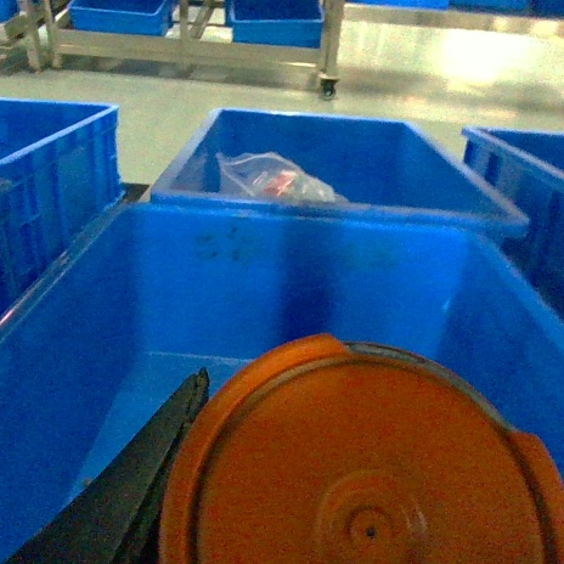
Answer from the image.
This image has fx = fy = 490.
Query: What is the current distance between the fingertips and the orange cap? In millimeters, please.
Result: 40
